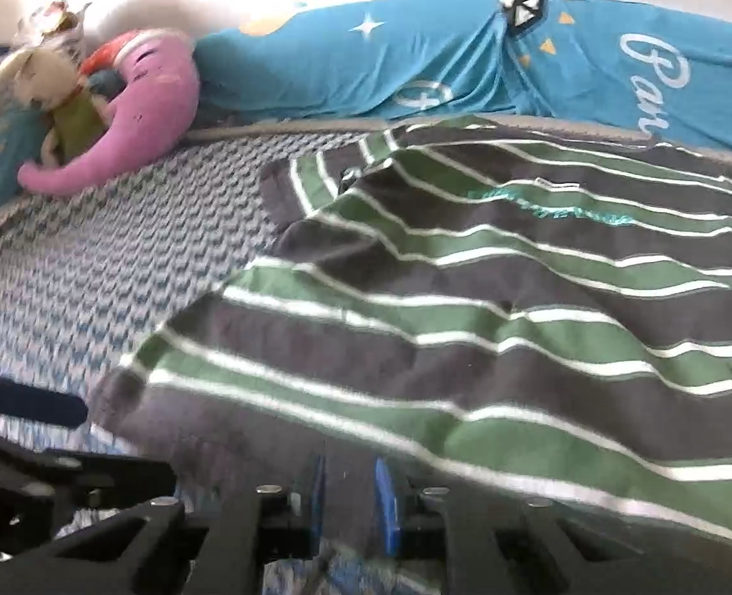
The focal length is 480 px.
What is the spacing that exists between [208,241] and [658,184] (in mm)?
396

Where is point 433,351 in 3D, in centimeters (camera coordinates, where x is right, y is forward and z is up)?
(3.4, 24.0, -2.7)

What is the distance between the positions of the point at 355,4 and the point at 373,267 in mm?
471

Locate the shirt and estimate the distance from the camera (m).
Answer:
[536, 321], 0.248 m

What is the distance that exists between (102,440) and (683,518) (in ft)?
0.92

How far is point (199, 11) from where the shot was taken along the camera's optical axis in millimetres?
731

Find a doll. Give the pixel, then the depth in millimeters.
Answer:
(54, 96), 581 millimeters

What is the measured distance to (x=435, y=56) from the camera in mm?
538

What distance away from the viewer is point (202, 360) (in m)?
0.26

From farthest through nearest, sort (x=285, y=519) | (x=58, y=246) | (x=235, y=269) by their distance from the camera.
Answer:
(x=58, y=246), (x=235, y=269), (x=285, y=519)

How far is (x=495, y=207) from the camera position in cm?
35.0

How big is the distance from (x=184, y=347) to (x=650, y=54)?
0.55 metres

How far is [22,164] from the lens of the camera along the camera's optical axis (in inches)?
23.16

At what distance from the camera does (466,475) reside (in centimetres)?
16.7

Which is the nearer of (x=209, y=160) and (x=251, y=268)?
(x=251, y=268)

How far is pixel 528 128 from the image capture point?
1.612 feet

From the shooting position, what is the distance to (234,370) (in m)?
0.25

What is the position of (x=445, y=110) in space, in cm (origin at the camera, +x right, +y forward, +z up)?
(9.8, 55.6, 23.1)

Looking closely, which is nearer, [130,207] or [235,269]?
[235,269]
